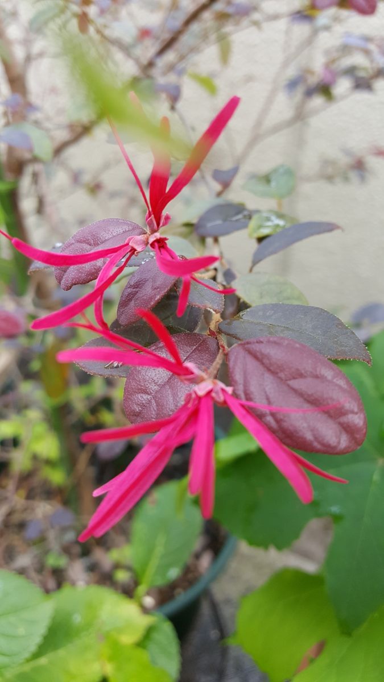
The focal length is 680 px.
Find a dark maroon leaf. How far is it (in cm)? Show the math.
Location: (299, 328)
Edges: (221, 321), (364, 346)
Size in pixels = sqrt((364 - 221)**2 + (346 - 321)**2) = 145 px
Physical size ~ 3.3 cm
Distance = focal length * physical size / size in pixels = 680 * 3.3 / 145 = 15.5 cm
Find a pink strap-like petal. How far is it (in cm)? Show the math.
Location: (120, 358)
Edges: (60, 351), (189, 370)
Size in pixels = sqrt((189 - 60)**2 + (370 - 351)**2) = 130 px
Physical size ~ 2.4 cm
Distance = focal length * physical size / size in pixels = 680 * 2.4 / 130 = 12.6 cm
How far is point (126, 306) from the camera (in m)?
0.149
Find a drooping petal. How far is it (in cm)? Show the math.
Location: (137, 477)
Edges: (82, 541), (190, 415)
Size in pixels = sqrt((190 - 82)**2 + (541 - 415)**2) = 166 px
Physical size ~ 3.1 cm
Distance = focal length * physical size / size in pixels = 680 * 3.1 / 166 = 12.7 cm
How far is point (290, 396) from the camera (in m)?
0.135
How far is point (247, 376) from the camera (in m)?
0.138
